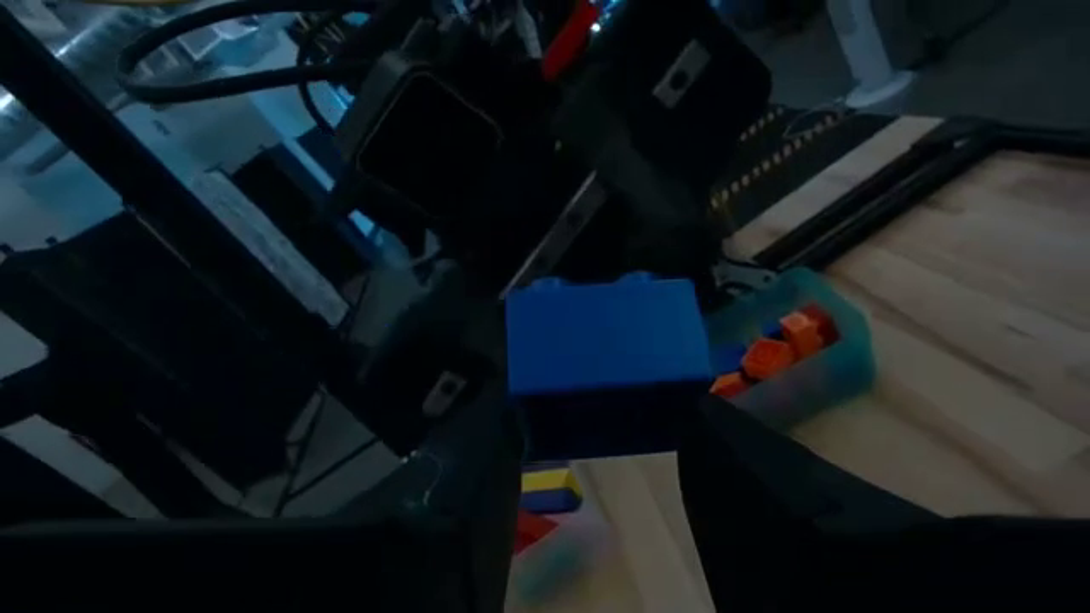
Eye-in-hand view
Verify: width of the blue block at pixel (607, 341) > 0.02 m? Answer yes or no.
Yes.
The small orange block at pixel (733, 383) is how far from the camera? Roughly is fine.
About 0.51 m.
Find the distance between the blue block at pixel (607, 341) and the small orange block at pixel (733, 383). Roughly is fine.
About 0.46 m.
